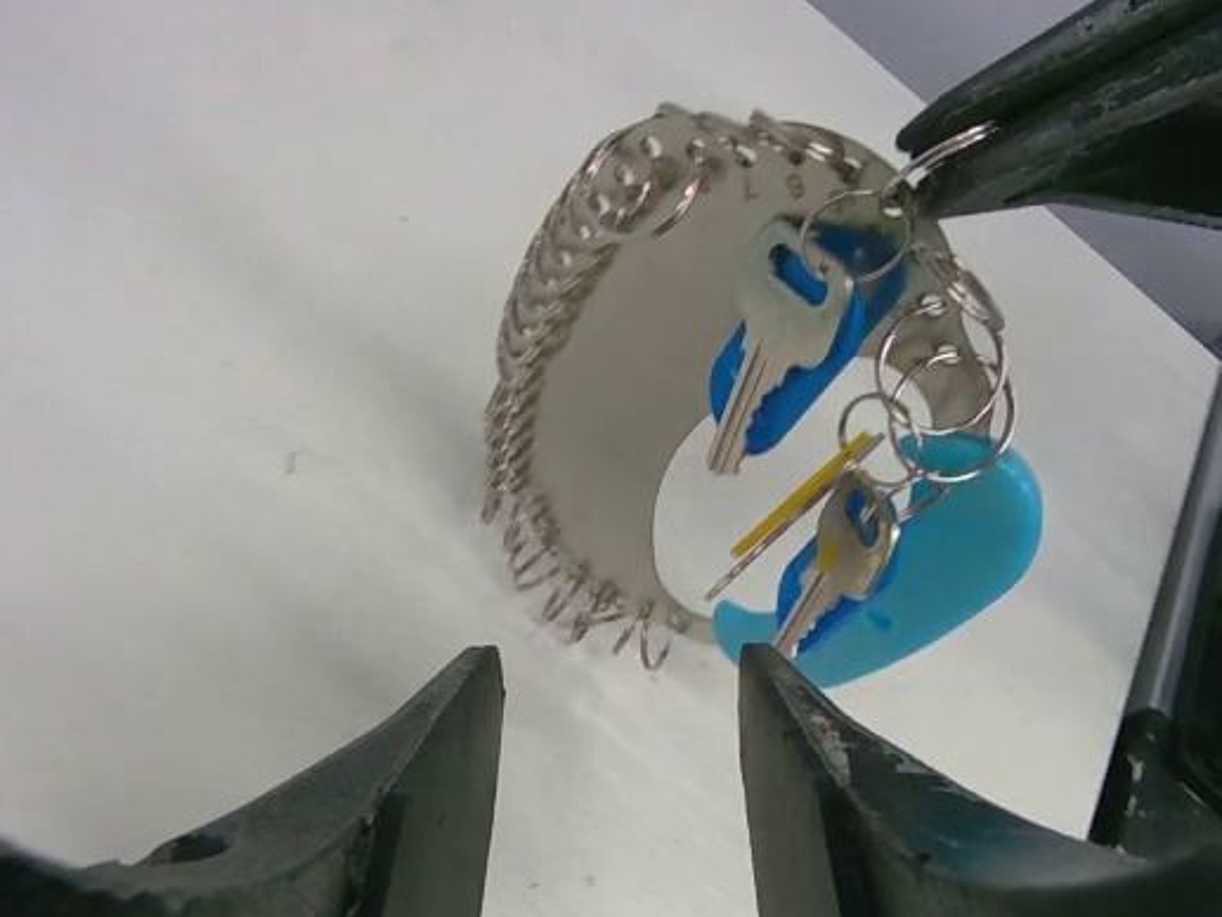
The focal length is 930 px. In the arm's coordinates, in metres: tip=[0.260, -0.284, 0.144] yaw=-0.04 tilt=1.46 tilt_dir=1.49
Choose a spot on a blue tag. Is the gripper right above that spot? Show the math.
Blue tag: pixel (861, 251)
Where the gripper would land: (443, 857)
Offset right in the picture: about 0.025 m
Offset up in the picture: about 0.057 m
Picture right, in the arm's axes = (cos(yaw), sin(yaw)) = (cos(-0.04), sin(-0.04)) = (0.999, -0.040)
Picture up, in the arm's axes = (-sin(yaw), cos(yaw)) = (0.040, 0.999)
Move = offset right * picture right + offset up * picture up = 0.025 * (0.999, -0.040) + 0.057 * (0.040, 0.999) = (0.027, 0.056) m
Target = tip + move = (0.260, -0.284) + (0.027, 0.056) = (0.287, -0.228) m
Length of the move = sqrt(0.027^2 + 0.056^2) = 0.062 m
Lined up (within 0.02 m)? 0.062 >= 0.02, so no
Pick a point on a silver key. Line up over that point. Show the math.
Silver key: pixel (788, 332)
Where the gripper would land: (443, 857)
Offset right in the picture: about 0.023 m
Offset up in the picture: about 0.057 m
Picture right, in the arm's axes = (cos(yaw), sin(yaw)) = (cos(-0.04), sin(-0.04)) = (0.999, -0.040)
Picture up, in the arm's axes = (-sin(yaw), cos(yaw)) = (0.040, 0.999)
Move = offset right * picture right + offset up * picture up = 0.023 * (0.999, -0.040) + 0.057 * (0.040, 0.999) = (0.025, 0.056) m
Target = tip + move = (0.260, -0.284) + (0.025, 0.056) = (0.285, -0.228) m
Length of the move = sqrt(0.025^2 + 0.056^2) = 0.061 m
Lined up to begin with (within 0.02 m)? 0.061 >= 0.02, so no
